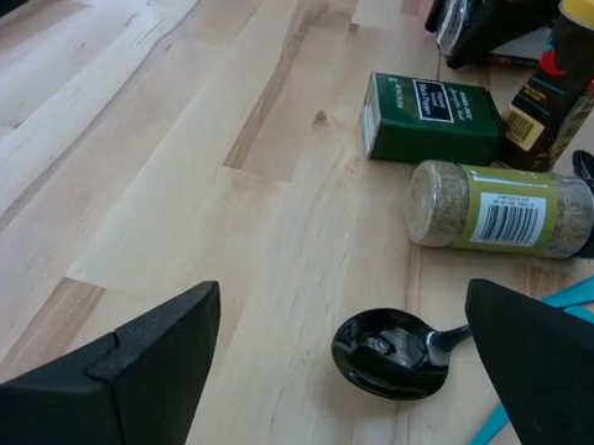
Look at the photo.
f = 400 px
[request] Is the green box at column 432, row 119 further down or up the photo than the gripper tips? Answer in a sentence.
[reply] In the photo, the green box at column 432, row 119 appears further up.
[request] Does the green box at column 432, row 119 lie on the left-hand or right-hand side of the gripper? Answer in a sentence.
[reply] From the hand's current position, the green box at column 432, row 119 is to the right.
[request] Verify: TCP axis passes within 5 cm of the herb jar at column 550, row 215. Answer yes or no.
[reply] No.
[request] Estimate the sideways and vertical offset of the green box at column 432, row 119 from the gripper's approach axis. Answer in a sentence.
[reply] It's 65 mm to the right and 34 mm up in the gripper's frame.
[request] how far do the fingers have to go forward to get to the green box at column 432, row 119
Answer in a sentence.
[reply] The fingertips would draw level with the green box at column 432, row 119 after a forward move of 156 mm.
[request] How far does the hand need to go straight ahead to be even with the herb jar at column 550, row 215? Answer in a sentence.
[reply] The herb jar at column 550, row 215 lies ahead of the gripper tips, along the gripper axis, by 90 mm.
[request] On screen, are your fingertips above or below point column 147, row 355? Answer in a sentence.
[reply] In the image, the fingertips are above point column 147, row 355.
